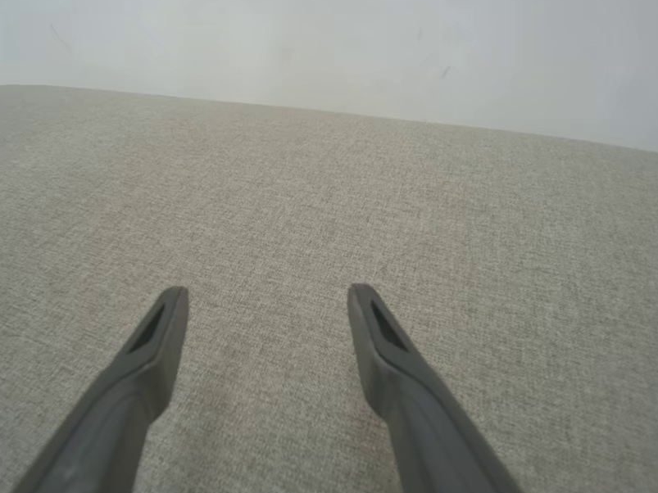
Report the depth value at point (551,476).
a: 0.033 m
b: 0.110 m
c: 0.061 m
b

what is distance between point (551,476) and point (116,412)
a: 0.114 m
b: 0.240 m
c: 0.165 m
a

Let me know the depth of point (134,29).
a: 0.309 m
b: 0.548 m
c: 0.971 m
b

